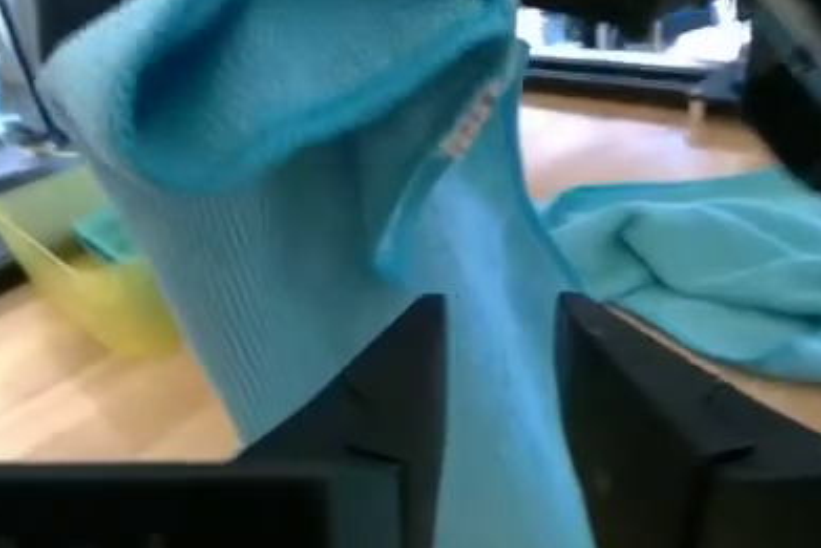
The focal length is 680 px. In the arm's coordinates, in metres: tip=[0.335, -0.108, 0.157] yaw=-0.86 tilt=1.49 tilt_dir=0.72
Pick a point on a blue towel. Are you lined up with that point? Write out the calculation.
Blue towel: at (276, 99)
Spot straight below the gripper: below the image
Error right in the image ≈ -0.032 m
Error up in the image ≈ 0.010 m
Image right, in the arm's axes = (cos(yaw), sin(yaw)) = (cos(-0.86), sin(-0.86)) = (0.652, -0.758)
Image up, in the arm's axes = (-sin(yaw), cos(yaw)) = (0.758, 0.652)
Move = error right * image right + error up * image up = -0.032 * (0.652, -0.758) + 0.010 * (0.758, 0.652) = (-0.013, 0.031) m
Goal = tip + move = (0.335, -0.108) + (-0.013, 0.031) = (0.322, -0.077) m
Length of the move = sqrt((-0.013)^2 + 0.031^2) = 0.034 m
Lined up (within 0.02 m)? 0.034 >= 0.02, so no
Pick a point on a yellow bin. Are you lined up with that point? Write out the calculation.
Yellow bin: at (101, 292)
Spot straight below the gripper: below the image
Error right in the image ≈ -0.196 m
Error up in the image ≈ 0.225 m
Image right, in the arm's axes = (cos(yaw), sin(yaw)) = (cos(-0.86), sin(-0.86)) = (0.652, -0.758)
Image up, in the arm's axes = (-sin(yaw), cos(yaw)) = (0.758, 0.652)
Move = error right * image right + error up * image up = -0.196 * (0.652, -0.758) + 0.225 * (0.758, 0.652) = (0.043, 0.295) m
Goal = tip + move = (0.335, -0.108) + (0.043, 0.295) = (0.378, 0.187) m
Length of the move = sqrt(0.043^2 + 0.295^2) = 0.298 m
Lined up (within 0.02 m)? 0.298 >= 0.02, so no
